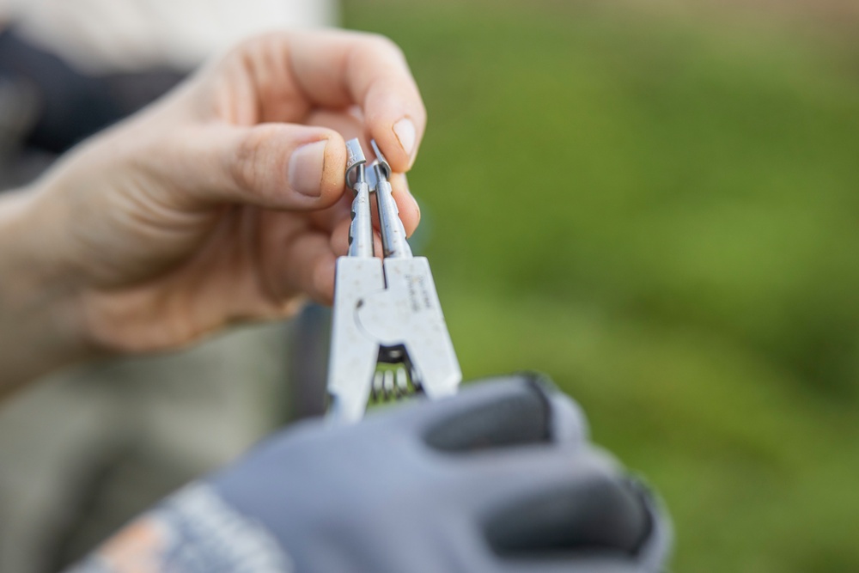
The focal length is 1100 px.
What depth would a depth sensor at the camera report for the metal banding pliers?
[A] 802 millimetres
[B] 540 millimetres
[C] 364 millimetres
-> [C]
